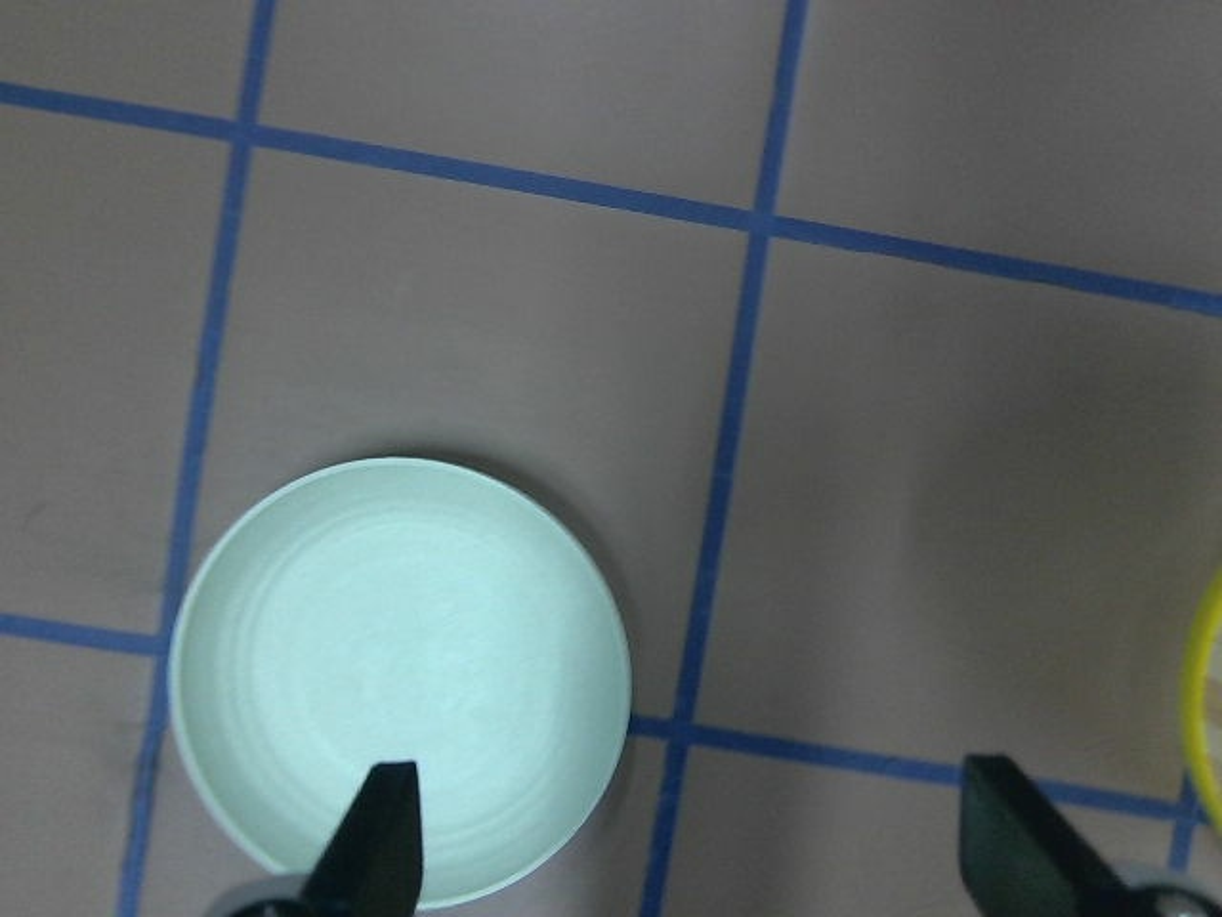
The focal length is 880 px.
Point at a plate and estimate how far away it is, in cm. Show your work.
Position in the image: (396, 610)
Edges: (178, 623), (625, 731)
Apparent span = √((625 - 178)² + (731 - 623)²) = 460 px
Physical span ≈ 20.1 cm
Distance = focal length · physical span / apparent span = 880 · 20.1 / 460 = 38.5 cm
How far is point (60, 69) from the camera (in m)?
0.41
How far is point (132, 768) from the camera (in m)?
0.41
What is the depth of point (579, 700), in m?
0.41
